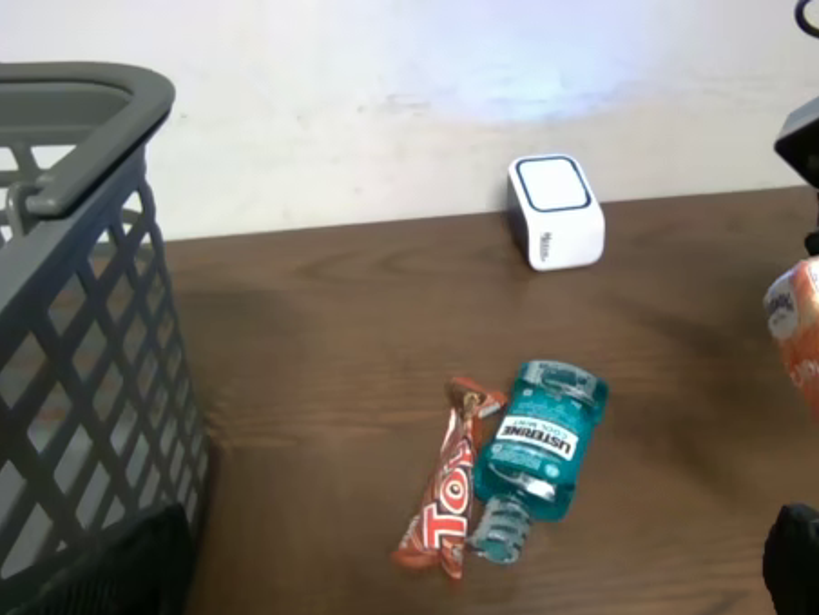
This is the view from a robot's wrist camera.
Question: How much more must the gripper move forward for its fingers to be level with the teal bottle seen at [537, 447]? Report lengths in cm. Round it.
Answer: Approx. 27 centimetres.

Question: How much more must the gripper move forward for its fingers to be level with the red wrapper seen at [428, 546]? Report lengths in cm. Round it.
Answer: Approx. 21 centimetres.

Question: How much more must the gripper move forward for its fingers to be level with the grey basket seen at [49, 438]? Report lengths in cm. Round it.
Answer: Approx. 11 centimetres.

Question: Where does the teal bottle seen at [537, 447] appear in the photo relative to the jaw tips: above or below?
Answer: In the photo, the teal bottle seen at [537, 447] is above the jaw tips.

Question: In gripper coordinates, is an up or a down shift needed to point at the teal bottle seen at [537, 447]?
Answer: It's down in the gripper's frame.

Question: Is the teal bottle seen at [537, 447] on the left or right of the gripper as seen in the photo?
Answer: That's right.

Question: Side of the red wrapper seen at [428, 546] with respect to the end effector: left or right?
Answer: Should be left.

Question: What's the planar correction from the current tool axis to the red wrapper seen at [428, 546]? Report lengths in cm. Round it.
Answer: It's 3 centimetres left and 22 centimetres down in the gripper's frame.

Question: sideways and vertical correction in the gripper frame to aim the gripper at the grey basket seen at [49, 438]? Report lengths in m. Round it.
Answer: Shift 0.16 metres left and 0.06 metres down.

